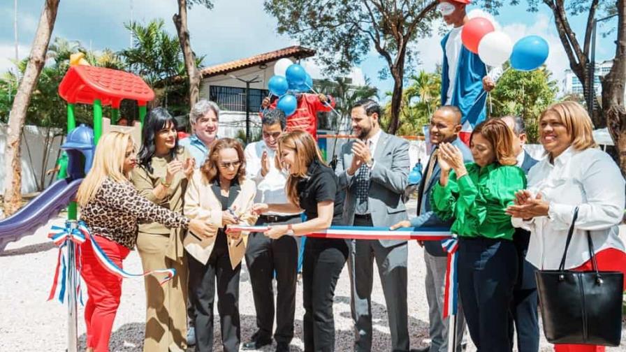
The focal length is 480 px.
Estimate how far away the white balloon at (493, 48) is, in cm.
370.1
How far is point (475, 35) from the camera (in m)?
3.826
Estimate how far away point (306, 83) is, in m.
7.305
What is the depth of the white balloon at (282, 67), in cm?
774.6
